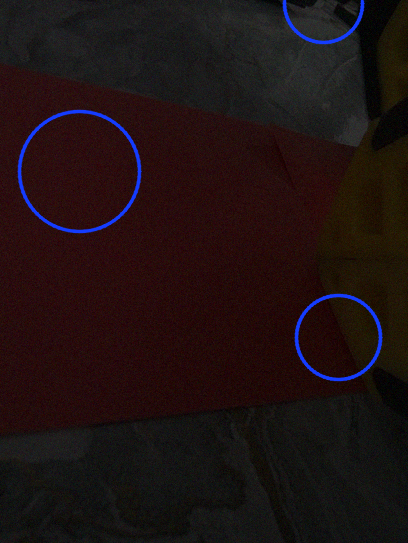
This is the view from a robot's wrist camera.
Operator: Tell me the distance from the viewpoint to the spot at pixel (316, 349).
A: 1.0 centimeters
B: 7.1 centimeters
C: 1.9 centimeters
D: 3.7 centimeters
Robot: B
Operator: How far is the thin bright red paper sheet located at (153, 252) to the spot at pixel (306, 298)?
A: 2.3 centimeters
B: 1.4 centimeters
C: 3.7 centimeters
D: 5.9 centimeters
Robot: C
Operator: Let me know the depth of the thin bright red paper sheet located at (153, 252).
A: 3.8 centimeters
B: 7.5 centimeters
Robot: B
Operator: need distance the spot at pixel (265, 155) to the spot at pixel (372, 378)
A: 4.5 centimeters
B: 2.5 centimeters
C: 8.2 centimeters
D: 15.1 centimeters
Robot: C
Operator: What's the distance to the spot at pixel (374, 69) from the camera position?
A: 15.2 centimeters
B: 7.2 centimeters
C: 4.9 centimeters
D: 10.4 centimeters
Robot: D
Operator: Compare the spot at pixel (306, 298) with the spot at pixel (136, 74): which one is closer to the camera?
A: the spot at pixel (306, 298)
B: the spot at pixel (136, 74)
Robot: A
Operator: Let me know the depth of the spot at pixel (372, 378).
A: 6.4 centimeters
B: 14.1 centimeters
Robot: A
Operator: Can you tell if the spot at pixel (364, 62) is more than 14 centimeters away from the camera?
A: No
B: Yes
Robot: A
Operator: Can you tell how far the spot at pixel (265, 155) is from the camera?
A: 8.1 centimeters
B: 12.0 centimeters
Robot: B
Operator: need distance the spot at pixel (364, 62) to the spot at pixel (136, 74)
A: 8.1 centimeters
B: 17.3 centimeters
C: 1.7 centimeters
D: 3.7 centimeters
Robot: A
